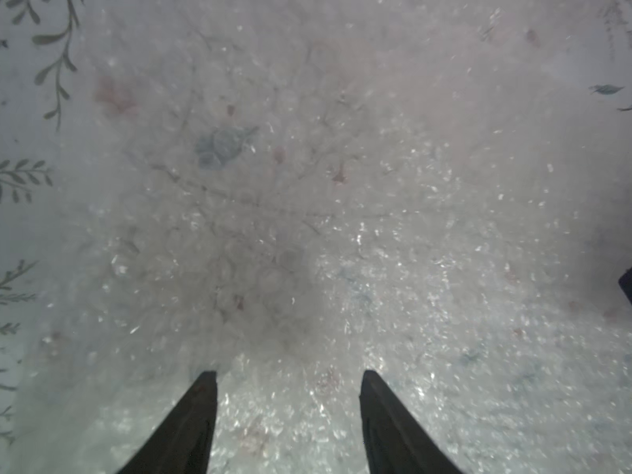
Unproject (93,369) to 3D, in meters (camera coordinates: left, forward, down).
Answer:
(0.097, 0.108, 0.054)

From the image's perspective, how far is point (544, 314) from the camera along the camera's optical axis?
17.5 centimetres

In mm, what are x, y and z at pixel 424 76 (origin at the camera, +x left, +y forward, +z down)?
(-59, 151, -83)

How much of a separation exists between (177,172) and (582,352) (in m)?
0.262

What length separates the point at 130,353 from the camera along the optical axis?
0.112 metres

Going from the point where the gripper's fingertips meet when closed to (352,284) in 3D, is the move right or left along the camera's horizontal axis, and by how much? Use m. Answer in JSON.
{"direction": "right", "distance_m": 0.025}

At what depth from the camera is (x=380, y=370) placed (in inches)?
5.72

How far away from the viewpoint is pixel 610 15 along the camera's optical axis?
187 mm

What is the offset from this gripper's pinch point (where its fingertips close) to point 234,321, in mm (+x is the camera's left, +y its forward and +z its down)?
(33, 29, -12)

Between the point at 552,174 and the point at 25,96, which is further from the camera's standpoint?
the point at 552,174

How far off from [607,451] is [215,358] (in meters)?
0.261

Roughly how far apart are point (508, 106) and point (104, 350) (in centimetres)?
24.5

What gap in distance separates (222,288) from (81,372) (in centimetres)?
6.7

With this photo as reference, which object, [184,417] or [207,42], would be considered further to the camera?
[207,42]

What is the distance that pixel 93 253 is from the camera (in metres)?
0.108

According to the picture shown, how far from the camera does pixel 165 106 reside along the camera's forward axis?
0.380 ft

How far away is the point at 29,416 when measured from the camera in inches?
4.02

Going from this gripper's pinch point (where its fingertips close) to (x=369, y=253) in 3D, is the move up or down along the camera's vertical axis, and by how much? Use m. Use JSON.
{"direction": "up", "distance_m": 0.041}

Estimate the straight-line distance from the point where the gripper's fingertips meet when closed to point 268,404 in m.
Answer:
0.047

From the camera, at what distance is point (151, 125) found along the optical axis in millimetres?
114

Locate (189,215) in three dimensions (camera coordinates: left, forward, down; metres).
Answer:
(0.059, 0.119, -0.009)

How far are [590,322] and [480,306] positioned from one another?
8.7 cm

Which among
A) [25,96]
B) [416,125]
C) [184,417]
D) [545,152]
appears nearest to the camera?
[184,417]

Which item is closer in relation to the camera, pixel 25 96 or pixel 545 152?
pixel 25 96

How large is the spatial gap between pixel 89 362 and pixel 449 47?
23.5 cm

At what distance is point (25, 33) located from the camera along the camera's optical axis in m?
0.101

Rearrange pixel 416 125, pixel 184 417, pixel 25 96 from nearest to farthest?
pixel 184 417 < pixel 25 96 < pixel 416 125
